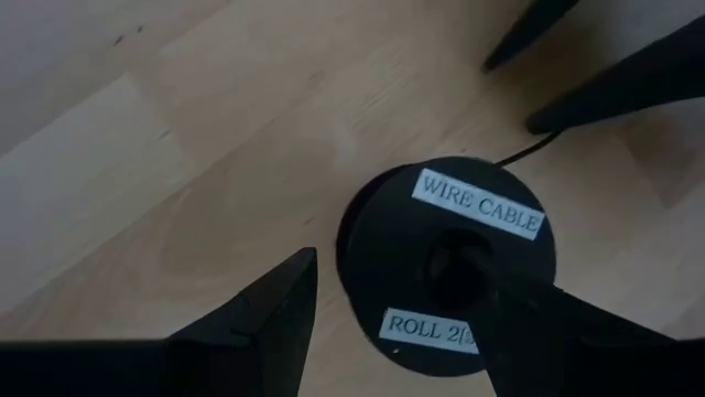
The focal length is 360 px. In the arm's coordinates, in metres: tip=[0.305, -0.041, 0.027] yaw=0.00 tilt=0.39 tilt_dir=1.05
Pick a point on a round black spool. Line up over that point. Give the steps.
Round black spool: at (408, 274)
Where the gripper would land: (387, 264)
Gap right in the picture ≈ 0.004 m
Gap up in the picture ≈ -0.002 m
Picture right, in the arm's axes = (cos(yaw), sin(yaw)) = (cos(0.00), sin(0.00)) = (1.000, 0.000)
Picture up, in the arm's axes = (-sin(yaw), cos(yaw)) = (0.000, 1.000)
Move = gap right × picture right + gap up × picture up = 0.004 × (1.000, 0.000) + (-0.002) × (0.000, 1.000) = (0.004, -0.002) m
New position = tip + move = (0.305, -0.041) + (0.004, -0.002) = (0.309, -0.043) m
Length of the move = √(0.004² + (-0.002)²) = 0.004 m
Lined up already (within 0.02 m)? 0.004 < 0.02, so yes
